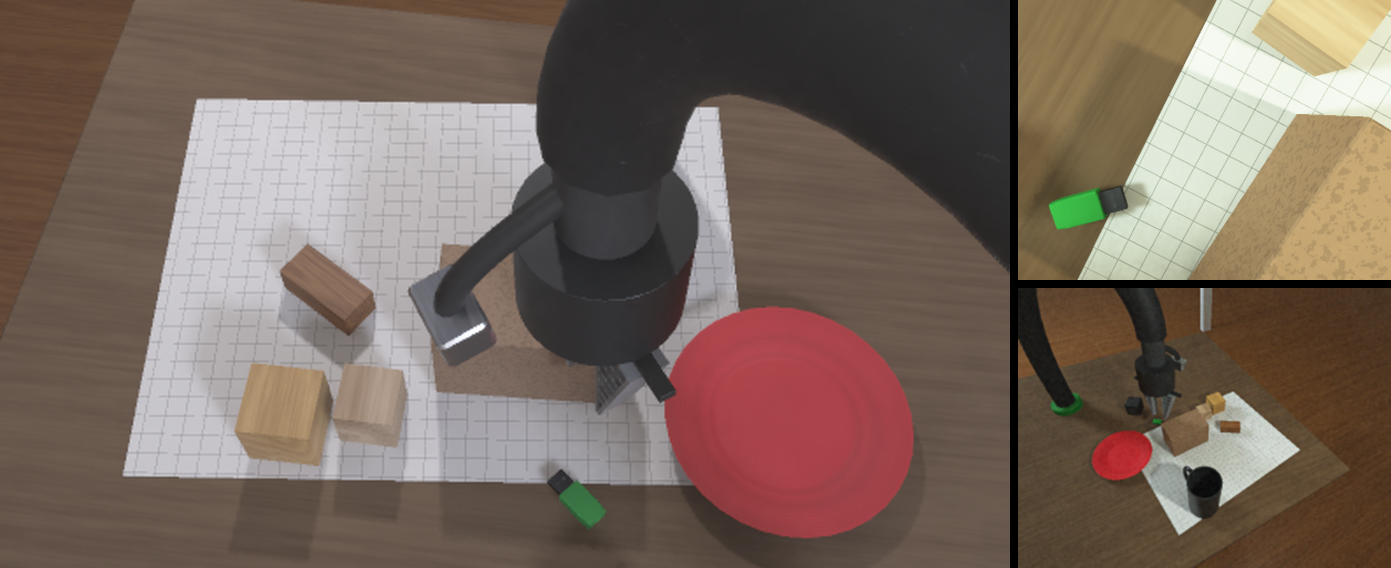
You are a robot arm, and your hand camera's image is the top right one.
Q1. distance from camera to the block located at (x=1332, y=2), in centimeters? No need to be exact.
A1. Roughly 15 centimeters.

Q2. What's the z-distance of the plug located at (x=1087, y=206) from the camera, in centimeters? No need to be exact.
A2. It's about 18 centimeters away.

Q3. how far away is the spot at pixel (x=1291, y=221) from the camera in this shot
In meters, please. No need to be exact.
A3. That's 0.12 meters.

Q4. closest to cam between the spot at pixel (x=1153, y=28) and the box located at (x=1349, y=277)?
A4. the box located at (x=1349, y=277)

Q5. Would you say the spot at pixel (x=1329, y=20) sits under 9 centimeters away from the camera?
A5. no

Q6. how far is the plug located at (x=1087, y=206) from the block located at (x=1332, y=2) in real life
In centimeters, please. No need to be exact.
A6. Approximately 14 centimeters.

